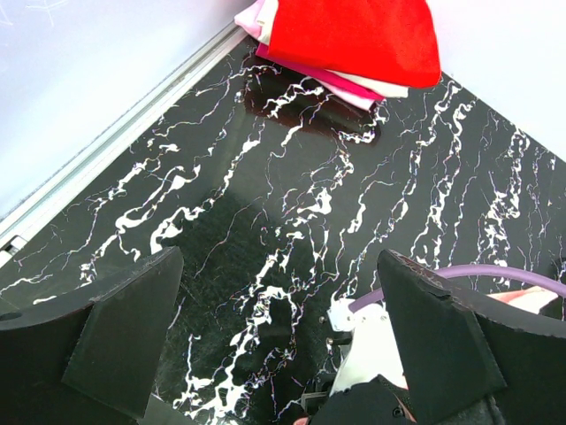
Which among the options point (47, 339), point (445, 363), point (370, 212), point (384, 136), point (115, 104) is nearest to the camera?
point (47, 339)

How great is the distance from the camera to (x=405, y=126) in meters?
0.57

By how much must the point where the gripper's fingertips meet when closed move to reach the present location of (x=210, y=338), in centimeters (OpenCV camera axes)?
(-7.5, 10.9, 21.0)

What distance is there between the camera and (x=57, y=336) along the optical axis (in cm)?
7.0

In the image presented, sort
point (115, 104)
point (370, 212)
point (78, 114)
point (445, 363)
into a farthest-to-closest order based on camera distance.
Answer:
point (370, 212), point (115, 104), point (78, 114), point (445, 363)

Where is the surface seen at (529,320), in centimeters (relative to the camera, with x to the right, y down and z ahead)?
(5.4, 2.3, 7.5)

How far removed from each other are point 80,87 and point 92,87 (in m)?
0.02

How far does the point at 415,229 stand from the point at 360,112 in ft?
0.67

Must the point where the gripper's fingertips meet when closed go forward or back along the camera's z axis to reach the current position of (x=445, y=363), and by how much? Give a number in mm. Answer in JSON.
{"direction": "back", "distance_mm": 60}

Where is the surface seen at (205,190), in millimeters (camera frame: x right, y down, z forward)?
(-95, -30, 419)

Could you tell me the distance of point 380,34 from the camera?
0.47m

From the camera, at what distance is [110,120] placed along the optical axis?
0.41 m

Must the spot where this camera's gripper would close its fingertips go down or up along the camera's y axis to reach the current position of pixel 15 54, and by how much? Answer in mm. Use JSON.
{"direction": "up", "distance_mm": 142}

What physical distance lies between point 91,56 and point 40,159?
0.12m

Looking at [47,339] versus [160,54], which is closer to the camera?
[47,339]

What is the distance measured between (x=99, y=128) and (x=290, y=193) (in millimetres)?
242

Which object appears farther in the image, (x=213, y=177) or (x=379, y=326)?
(x=213, y=177)

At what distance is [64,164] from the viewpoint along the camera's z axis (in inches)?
14.90

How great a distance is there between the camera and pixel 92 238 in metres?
0.36

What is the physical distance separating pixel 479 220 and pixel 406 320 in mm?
504

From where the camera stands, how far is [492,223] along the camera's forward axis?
1.806 ft

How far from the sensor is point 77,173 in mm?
379

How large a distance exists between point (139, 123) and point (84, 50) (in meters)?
0.12

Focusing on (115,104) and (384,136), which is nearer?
(115,104)

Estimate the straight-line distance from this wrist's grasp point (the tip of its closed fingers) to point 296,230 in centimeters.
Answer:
28.8

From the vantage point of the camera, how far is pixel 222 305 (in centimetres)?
37.5

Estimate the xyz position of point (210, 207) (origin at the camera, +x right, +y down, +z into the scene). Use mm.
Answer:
(-88, -10, 413)
